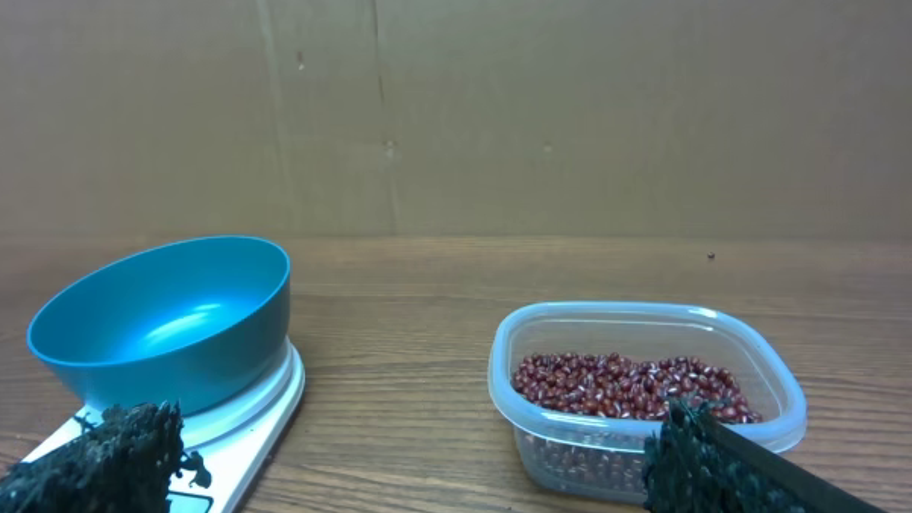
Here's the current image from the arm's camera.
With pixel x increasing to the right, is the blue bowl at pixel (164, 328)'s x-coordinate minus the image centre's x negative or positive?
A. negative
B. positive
A
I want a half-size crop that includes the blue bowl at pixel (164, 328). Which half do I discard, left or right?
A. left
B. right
B
